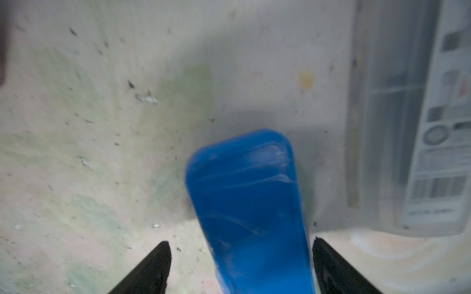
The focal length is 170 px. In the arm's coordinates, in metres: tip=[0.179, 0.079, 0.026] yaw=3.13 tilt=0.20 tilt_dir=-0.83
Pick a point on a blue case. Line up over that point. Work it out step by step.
Blue case: pixel (268, 262)
Where the gripper would land: (237, 248)
Offset right in the image: about 0.017 m
Offset up in the image: about -0.003 m
Image right, in the arm's axes = (cos(yaw), sin(yaw)) = (cos(3.13), sin(3.13)) = (-1.000, 0.012)
Image up, in the arm's axes = (-sin(yaw), cos(yaw)) = (-0.012, -1.000)
Move = offset right * image right + offset up * image up = 0.017 * (-1.000, 0.012) + (-0.003) * (-0.012, -1.000) = (-0.017, 0.003) m
New position = tip + move = (0.179, 0.079) + (-0.017, 0.003) = (0.162, 0.082) m
Distance to move = sqrt((-0.017)^2 + 0.003^2) = 0.017 m
Lined up before moving (within 0.02 m)? 0.017 < 0.02, so yes
